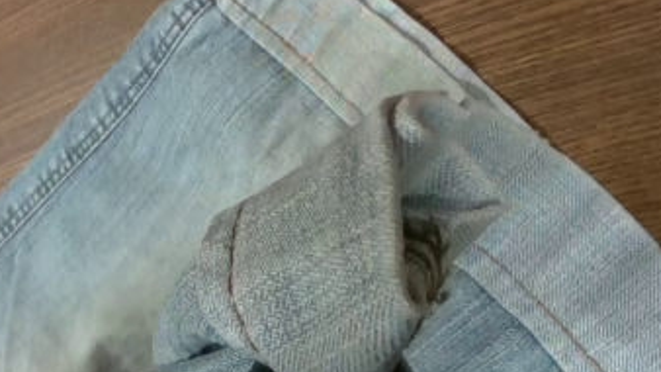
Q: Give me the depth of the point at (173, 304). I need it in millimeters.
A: 245 mm.
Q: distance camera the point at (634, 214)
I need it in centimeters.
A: 17.7 cm.
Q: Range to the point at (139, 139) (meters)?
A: 0.252 m.
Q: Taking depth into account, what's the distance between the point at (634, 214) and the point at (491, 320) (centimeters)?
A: 5.1 cm.
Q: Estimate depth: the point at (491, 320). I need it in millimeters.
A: 191 mm.
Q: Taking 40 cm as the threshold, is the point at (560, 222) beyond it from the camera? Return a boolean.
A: False
